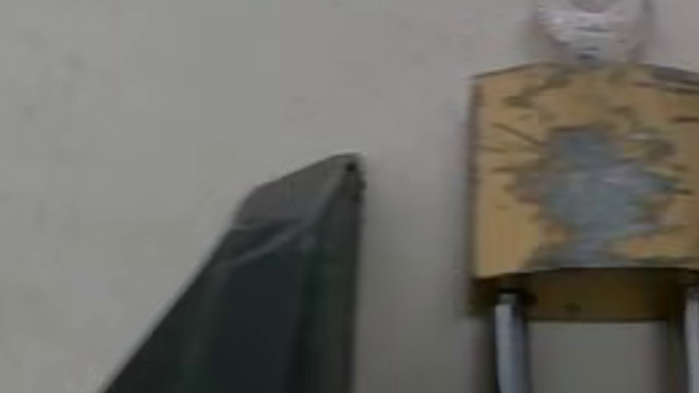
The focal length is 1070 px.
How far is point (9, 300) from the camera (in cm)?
10.0
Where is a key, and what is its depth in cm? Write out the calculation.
Location: (590, 9)
Opposite edges: (536, 13), (649, 13)
Apparent size = 649 - 536 = 113 px
True size: about 1.3 cm
Distance from the camera = focal length * true size / apparent size = 1070 * 1.3 / 113 = 12.3 cm
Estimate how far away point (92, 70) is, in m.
0.115
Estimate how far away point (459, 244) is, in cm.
10.1
